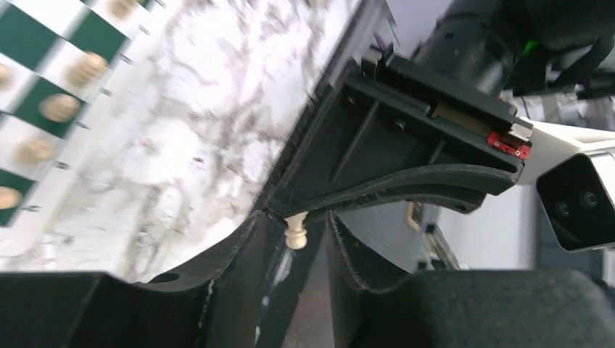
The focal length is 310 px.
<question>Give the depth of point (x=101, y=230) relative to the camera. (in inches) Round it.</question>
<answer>Roughly 11 in.</answer>
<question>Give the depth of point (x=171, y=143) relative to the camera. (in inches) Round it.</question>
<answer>Roughly 13 in.</answer>
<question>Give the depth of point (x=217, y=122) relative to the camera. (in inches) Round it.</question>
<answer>Roughly 14 in.</answer>
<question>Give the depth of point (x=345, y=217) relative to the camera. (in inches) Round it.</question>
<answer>Roughly 22 in.</answer>
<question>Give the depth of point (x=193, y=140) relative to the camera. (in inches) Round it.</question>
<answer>Roughly 13 in.</answer>
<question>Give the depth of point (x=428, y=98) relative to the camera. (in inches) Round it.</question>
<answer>Roughly 6 in.</answer>
